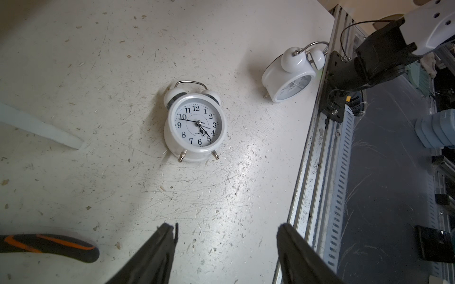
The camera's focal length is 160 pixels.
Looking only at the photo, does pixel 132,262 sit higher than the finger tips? no
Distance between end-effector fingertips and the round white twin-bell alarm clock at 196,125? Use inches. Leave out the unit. 5.8
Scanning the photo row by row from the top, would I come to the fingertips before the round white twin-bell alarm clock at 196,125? no
